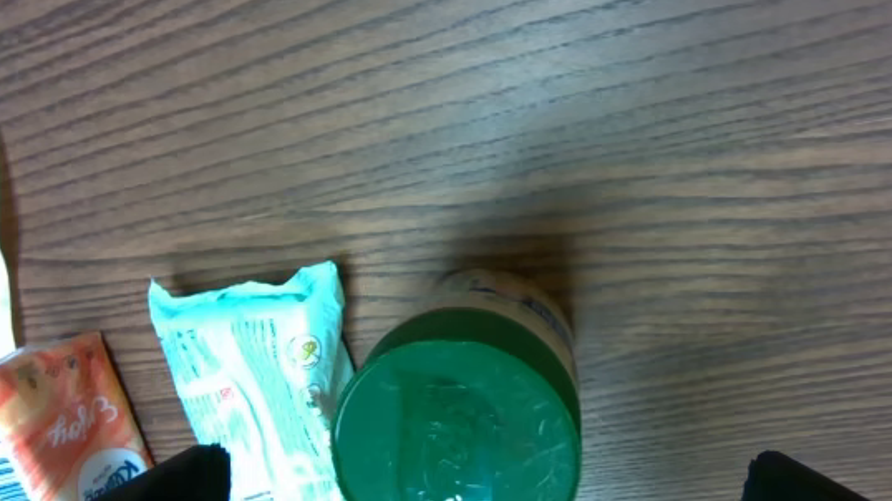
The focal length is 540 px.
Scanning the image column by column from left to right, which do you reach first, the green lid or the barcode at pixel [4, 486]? the barcode
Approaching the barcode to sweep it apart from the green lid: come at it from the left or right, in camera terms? right
